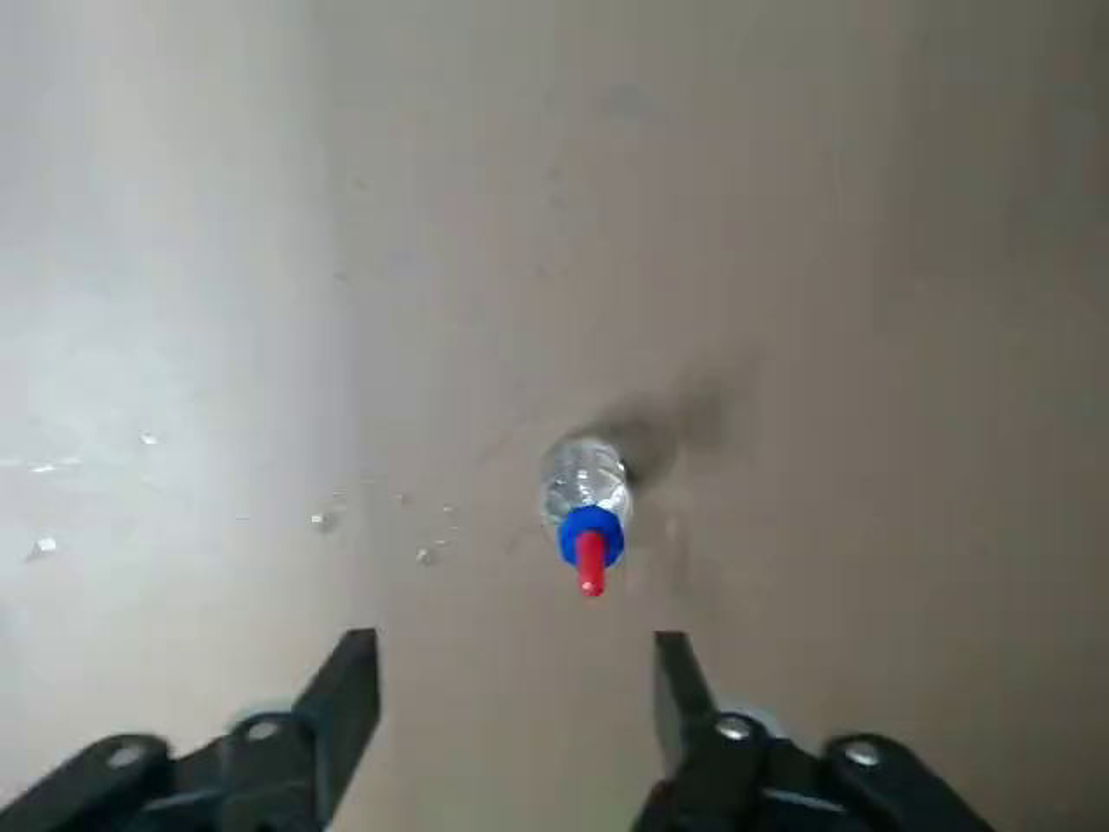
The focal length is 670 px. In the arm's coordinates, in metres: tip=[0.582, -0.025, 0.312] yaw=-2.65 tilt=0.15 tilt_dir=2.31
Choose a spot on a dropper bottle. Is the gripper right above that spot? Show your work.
Dropper bottle: pixel (588, 496)
Going straight down, the gripper lands at: (528, 387)
Offset right in the image ≈ 0.032 m
Offset up in the image ≈ -0.046 m
Image right, in the arm's axes = (cos(yaw), sin(yaw)) = (cos(-2.65), sin(-2.65)) = (-0.882, -0.472)
Image up, in the arm's axes = (-sin(yaw), cos(yaw)) = (0.472, -0.882)
Move = offset right · image right + offset up · image up = 0.032 · (-0.882, -0.472) + (-0.046) · (0.472, -0.882) = (-0.050, 0.025) m
Goal = tip + move = (0.582, -0.025) + (-0.050, 0.025) = (0.532, 0.000) m
Length of the move = √((-0.050)² + 0.025²) = 0.056 m
Lined up (within 0.02 m)? 0.056 ≥ 0.02, so no
